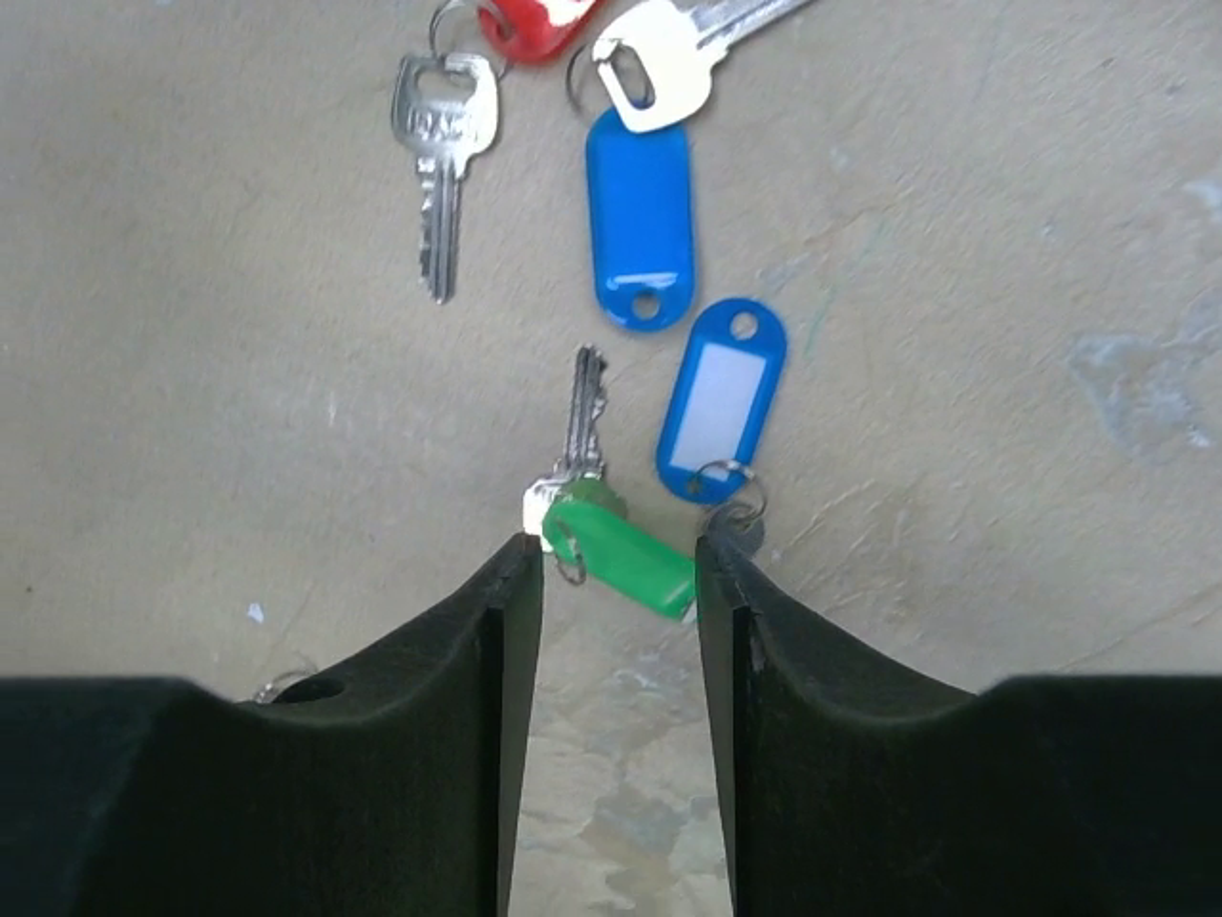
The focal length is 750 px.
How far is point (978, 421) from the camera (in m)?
0.168
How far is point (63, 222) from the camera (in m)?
0.187
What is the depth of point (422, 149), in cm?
16.9
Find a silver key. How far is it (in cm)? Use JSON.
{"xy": [447, 132], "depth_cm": 16.7}
